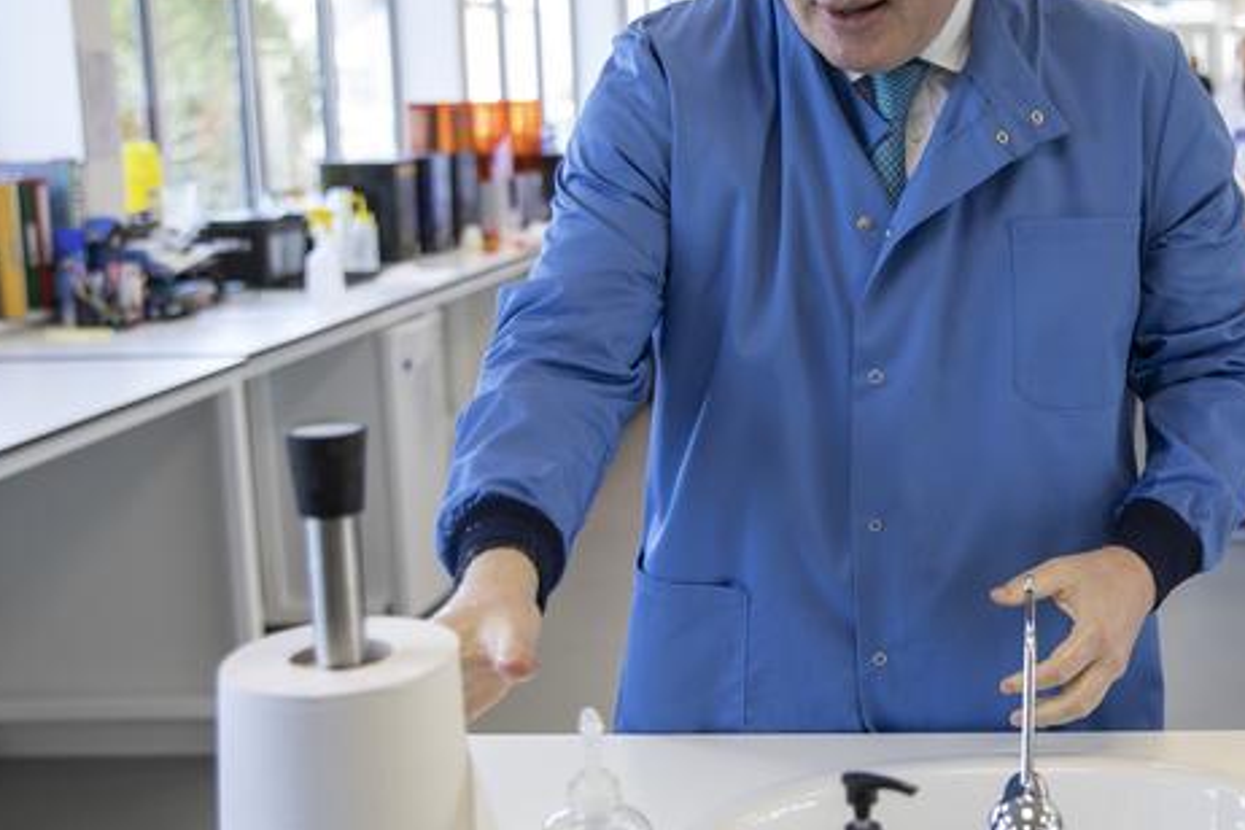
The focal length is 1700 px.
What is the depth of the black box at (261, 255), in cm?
473.0
